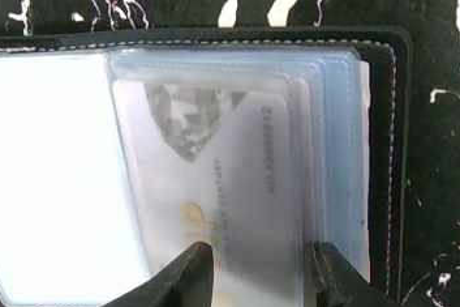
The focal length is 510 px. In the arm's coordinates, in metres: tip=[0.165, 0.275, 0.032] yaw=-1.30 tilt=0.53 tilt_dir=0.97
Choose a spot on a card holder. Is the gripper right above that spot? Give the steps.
Card holder: at (262, 50)
Going straight down, the gripper lands at: (263, 242)
Gap right in the picture ≈ -0.001 m
Gap up in the picture ≈ 0.055 m
Picture right, in the arm's axes = (cos(yaw), sin(yaw)) = (cos(-1.30), sin(-1.30)) = (0.267, -0.964)
Picture up, in the arm's axes = (-sin(yaw), cos(yaw)) = (0.964, 0.267)
Move = gap right * picture right + gap up * picture up = -0.001 * (0.267, -0.964) + 0.055 * (0.964, 0.267) = (0.053, 0.016) m
New position = tip + move = (0.165, 0.275) + (0.053, 0.016) = (0.218, 0.291) m
Distance to move = sqrt(0.053^2 + 0.016^2) = 0.055 m
Lined up (within 0.02 m)? 0.055 >= 0.02, so no
